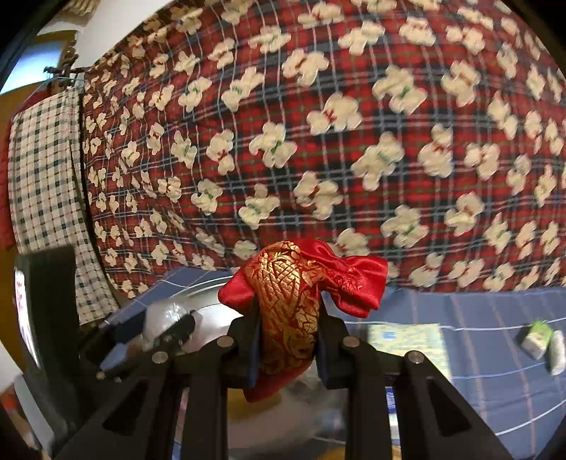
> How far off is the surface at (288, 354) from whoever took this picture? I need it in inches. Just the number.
3.6
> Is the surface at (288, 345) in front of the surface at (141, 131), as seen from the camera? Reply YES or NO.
YES
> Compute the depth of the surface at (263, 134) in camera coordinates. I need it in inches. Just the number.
12.0
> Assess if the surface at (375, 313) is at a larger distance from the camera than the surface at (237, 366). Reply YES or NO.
YES
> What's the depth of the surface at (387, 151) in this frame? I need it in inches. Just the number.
10.3
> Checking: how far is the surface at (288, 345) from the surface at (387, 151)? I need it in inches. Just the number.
11.1
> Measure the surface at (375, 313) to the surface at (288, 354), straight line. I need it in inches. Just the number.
10.7
